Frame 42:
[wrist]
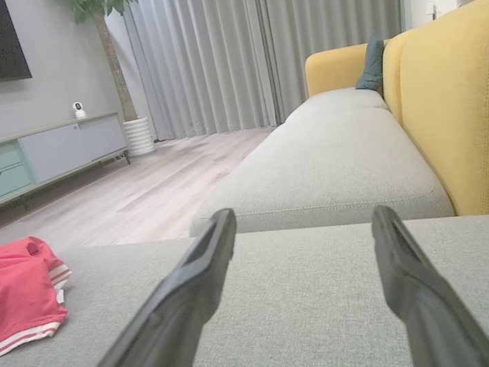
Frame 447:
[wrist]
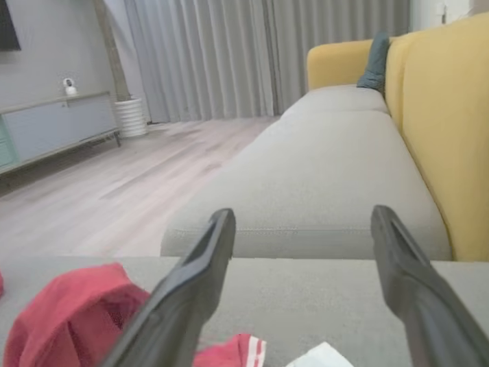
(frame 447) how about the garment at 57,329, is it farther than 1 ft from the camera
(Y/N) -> N
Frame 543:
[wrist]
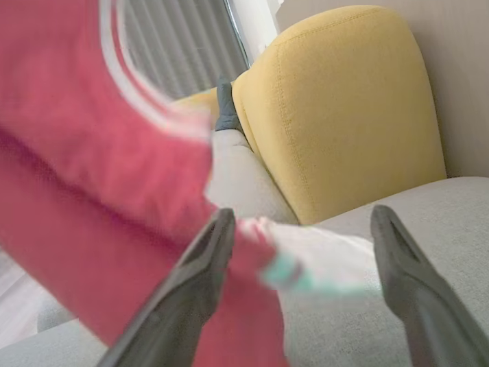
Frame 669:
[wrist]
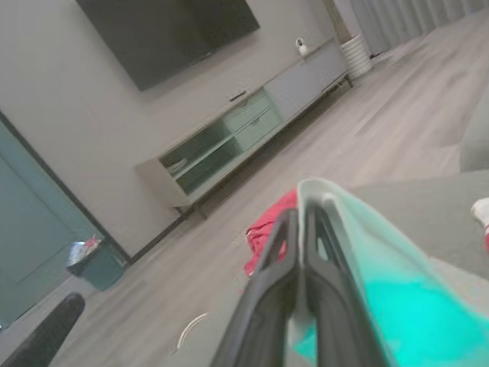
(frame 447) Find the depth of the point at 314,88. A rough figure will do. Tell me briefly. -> I'd estimate 9 ft.
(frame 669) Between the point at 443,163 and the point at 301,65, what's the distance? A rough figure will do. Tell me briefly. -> Somewhere around 6 ft.
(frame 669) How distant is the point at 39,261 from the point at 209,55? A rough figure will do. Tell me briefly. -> Roughly 6 ft in a straight line.
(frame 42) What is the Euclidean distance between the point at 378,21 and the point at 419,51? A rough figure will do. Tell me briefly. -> The distance is about 9 ft.
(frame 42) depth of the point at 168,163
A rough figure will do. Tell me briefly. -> Close to 10 ft.
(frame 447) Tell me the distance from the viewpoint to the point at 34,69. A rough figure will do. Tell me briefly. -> The point at 34,69 sits about 10 ft away.
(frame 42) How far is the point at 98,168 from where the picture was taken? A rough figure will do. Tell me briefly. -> Maybe 12 ft.
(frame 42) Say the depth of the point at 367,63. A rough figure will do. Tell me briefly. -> It's 8 ft away.
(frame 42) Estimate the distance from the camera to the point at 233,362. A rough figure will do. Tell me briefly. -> 1 ft.
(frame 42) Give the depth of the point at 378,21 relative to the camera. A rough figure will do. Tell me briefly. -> Close to 11 ft.
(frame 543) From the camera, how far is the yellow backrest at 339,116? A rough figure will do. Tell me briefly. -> About 2 ft from the camera.
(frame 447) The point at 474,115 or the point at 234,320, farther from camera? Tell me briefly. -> the point at 474,115
